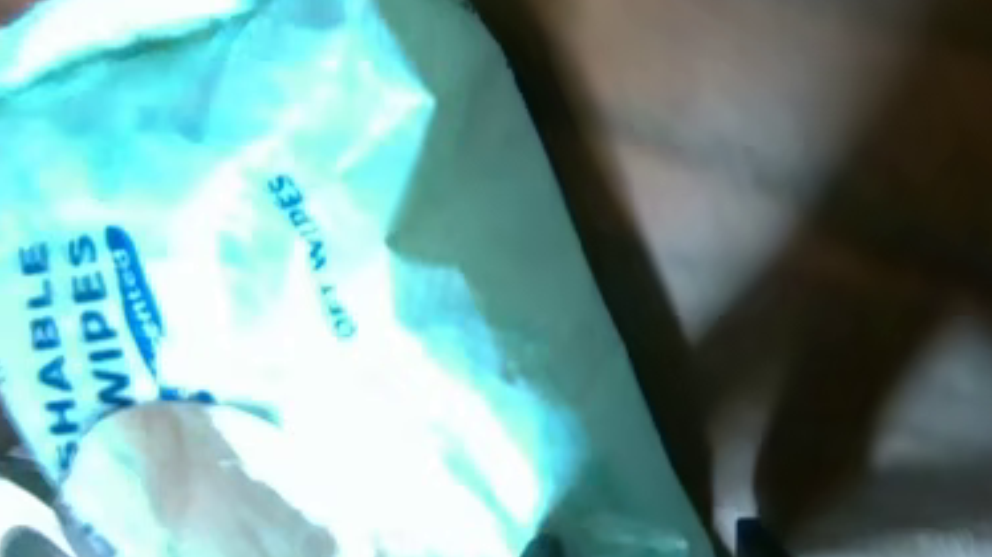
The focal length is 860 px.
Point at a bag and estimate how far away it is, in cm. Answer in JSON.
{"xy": [229, 189], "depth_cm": 7.4}
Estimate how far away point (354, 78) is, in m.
0.072
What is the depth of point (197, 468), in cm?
8.8
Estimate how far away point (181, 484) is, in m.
0.089
